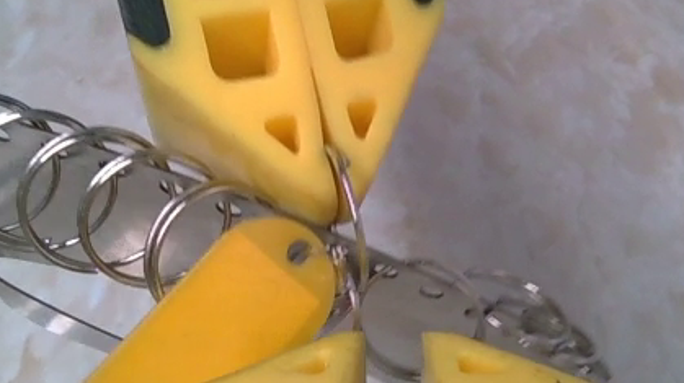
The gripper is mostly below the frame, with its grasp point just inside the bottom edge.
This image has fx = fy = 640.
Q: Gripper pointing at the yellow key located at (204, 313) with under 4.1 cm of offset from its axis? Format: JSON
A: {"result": true}
